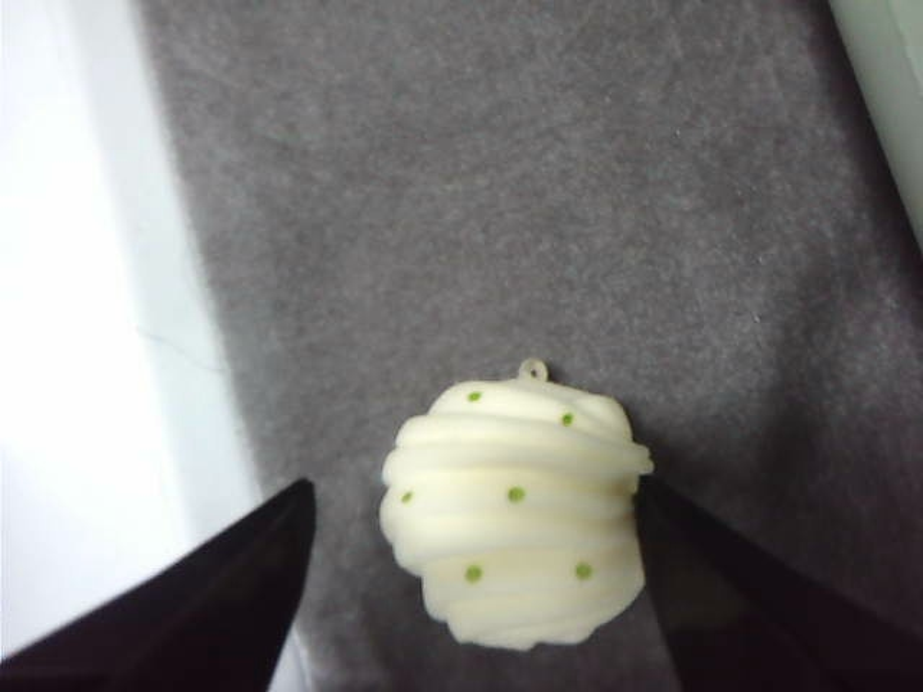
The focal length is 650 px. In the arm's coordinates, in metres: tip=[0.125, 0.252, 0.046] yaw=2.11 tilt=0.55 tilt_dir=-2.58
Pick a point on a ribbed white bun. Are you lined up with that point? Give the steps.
Ribbed white bun: pixel (512, 511)
Where the gripper would land: (478, 499)
Offset right in the image ≈ 0.006 m
Offset up in the image ≈ -0.002 m
Image right, in the arm's axes = (cos(yaw), sin(yaw)) = (cos(2.11), sin(2.11)) = (-0.513, 0.858)
Image up, in the arm's axes = (-sin(yaw), cos(yaw)) = (-0.858, -0.513)
Move = offset right · image right + offset up · image up = 0.006 · (-0.513, 0.858) + (-0.002) · (-0.858, -0.513) = (-0.001, 0.006) m
Target = tip + move = (0.125, 0.252) + (-0.001, 0.006) = (0.124, 0.258) m
Distance to move = √((-0.001)² + 0.006²) = 0.006 m
Lined up (within 0.02 m)? 0.006 < 0.02, so yes
